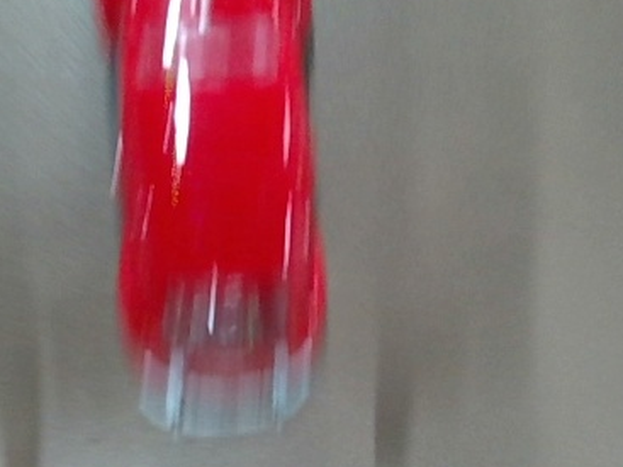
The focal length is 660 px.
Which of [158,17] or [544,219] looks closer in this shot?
[158,17]

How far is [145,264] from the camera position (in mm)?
135

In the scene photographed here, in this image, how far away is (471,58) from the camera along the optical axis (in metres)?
0.17

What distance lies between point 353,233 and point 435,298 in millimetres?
26

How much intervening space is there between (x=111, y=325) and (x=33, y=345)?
0.02 metres

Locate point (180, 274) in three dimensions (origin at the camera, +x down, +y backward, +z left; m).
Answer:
(0.008, -0.132, 0.027)

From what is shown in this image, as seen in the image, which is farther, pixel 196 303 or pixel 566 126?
pixel 566 126

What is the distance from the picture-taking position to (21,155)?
14.8cm

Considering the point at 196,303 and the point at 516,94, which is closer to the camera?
the point at 196,303

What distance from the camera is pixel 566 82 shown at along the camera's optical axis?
0.17 m

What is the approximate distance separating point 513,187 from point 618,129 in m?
0.03

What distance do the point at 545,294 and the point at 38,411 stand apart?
12.9 centimetres

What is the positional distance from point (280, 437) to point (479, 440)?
51 millimetres

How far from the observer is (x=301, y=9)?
0.492ft

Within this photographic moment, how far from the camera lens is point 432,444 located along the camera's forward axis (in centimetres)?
16.8

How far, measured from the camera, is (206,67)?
0.433 feet

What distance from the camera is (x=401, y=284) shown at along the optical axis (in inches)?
6.50

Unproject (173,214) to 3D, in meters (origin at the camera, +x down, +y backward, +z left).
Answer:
(-0.004, -0.132, 0.028)

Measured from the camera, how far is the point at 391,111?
0.537 ft

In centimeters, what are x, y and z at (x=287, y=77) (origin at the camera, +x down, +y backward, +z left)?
(-3.2, -14.0, 0.5)
